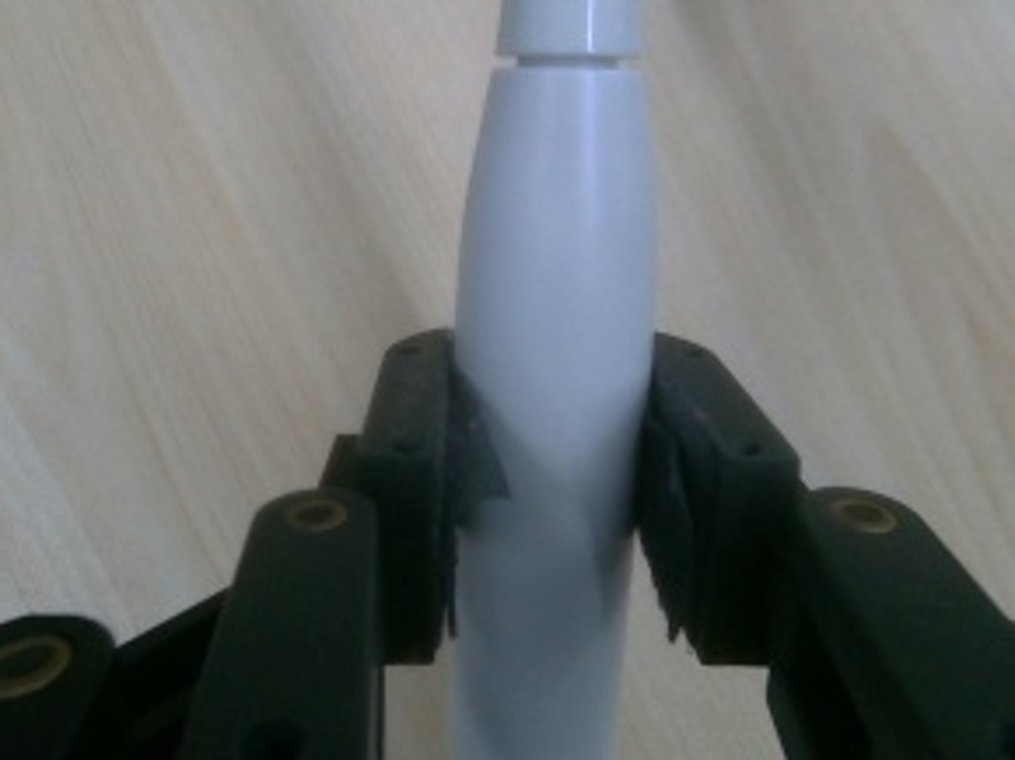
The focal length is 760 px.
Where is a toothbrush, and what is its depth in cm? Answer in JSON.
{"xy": [558, 225], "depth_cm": 8.3}
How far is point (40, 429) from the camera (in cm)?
16.1
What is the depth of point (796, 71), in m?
0.182
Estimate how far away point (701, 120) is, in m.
0.178
